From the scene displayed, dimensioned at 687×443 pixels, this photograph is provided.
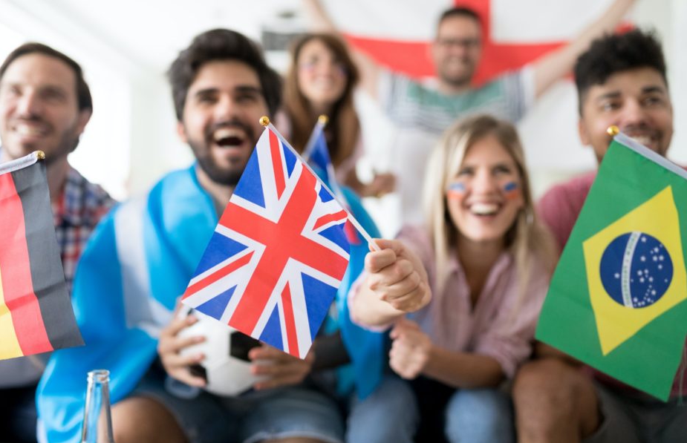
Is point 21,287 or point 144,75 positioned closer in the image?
point 21,287

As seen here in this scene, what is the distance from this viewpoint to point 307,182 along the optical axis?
0.95 m

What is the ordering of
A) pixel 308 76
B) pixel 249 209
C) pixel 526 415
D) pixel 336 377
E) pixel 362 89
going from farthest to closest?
pixel 362 89 > pixel 308 76 > pixel 336 377 > pixel 526 415 > pixel 249 209

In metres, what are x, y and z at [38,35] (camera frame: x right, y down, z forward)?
(-2.47, -1.51, 4.82)

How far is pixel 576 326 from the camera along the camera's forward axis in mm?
1032

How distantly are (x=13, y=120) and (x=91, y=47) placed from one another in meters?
4.52

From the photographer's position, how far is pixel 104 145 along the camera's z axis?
6216 millimetres

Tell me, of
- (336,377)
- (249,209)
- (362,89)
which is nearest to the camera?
(249,209)

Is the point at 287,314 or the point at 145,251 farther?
the point at 145,251

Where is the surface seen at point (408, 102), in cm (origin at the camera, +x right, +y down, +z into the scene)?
(26, -47, 239)

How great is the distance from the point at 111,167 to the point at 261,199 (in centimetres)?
588

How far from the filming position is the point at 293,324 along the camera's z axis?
0.96m

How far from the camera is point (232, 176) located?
1392 millimetres

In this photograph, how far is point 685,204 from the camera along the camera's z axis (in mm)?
1040

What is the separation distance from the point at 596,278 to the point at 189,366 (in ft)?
2.60

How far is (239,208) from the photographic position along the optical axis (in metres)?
0.92

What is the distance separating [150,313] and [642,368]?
1.01 m

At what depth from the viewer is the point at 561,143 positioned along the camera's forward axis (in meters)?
2.86

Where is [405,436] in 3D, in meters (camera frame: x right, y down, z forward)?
(0.13, 0.45, 1.27)

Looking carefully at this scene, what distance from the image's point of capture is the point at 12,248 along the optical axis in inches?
38.1

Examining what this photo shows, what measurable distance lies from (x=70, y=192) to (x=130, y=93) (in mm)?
5228

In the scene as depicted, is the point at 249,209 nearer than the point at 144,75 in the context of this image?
Yes

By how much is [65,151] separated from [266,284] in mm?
890
